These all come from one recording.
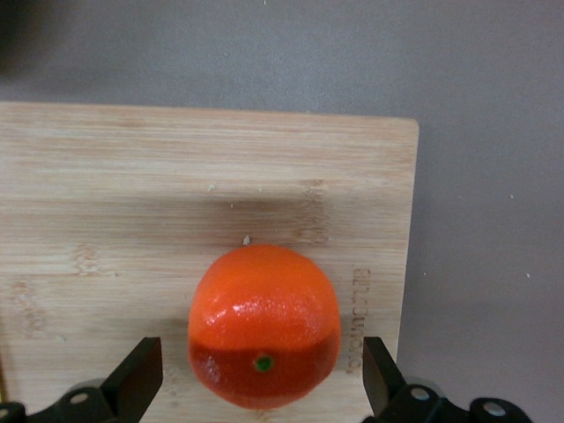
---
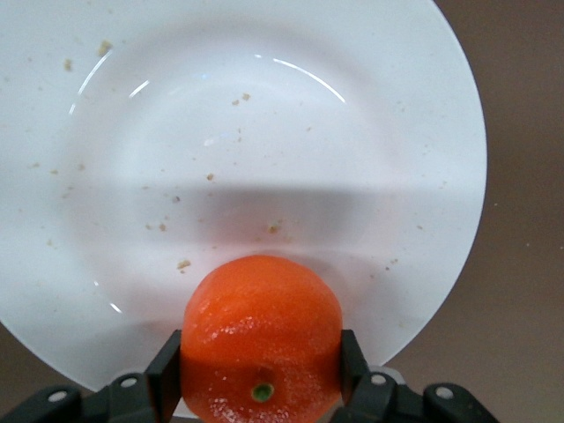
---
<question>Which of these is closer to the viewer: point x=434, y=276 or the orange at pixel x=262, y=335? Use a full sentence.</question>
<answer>Comparing point x=434, y=276 with the orange at pixel x=262, y=335, the nearer to the camera is the orange at pixel x=262, y=335.</answer>
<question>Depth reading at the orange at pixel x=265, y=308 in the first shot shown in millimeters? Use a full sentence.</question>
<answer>The range from the camera to the orange at pixel x=265, y=308 in the first shot shown is 139 mm.</answer>
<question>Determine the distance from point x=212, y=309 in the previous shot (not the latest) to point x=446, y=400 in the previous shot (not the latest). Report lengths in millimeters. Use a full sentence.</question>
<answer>In the real scene, point x=212, y=309 in the previous shot (not the latest) and point x=446, y=400 in the previous shot (not the latest) are separated by 90 mm, point to point.</answer>
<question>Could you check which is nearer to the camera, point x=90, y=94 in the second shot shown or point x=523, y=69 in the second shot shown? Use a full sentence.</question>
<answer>The nearer to the camera, of point x=90, y=94 in the second shot shown and point x=523, y=69 in the second shot shown, is point x=90, y=94 in the second shot shown.</answer>
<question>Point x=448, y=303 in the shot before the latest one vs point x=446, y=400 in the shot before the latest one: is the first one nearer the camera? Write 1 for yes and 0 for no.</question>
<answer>0</answer>
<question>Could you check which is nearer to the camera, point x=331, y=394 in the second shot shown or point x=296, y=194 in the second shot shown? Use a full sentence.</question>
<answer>Between point x=331, y=394 in the second shot shown and point x=296, y=194 in the second shot shown, the one that comes first in depth is point x=331, y=394 in the second shot shown.</answer>
